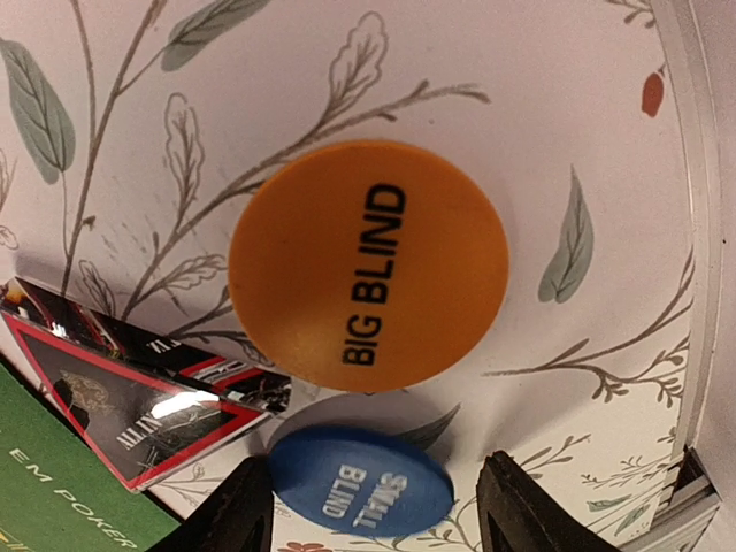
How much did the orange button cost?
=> Can't tell from the photo.
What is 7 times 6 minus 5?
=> 37
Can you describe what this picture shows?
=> An orange BIG BLIND button, a blue SMALL BLIND button and a black and red triangular piece lie on a pale surface with a leafy pattern, with dark gripper fingers at the bottom edge.
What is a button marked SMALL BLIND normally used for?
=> Marking a player's forced bet in poker.
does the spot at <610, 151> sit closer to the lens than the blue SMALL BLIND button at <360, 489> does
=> yep
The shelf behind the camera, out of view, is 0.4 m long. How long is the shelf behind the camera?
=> The shelf is 0.4 m long.
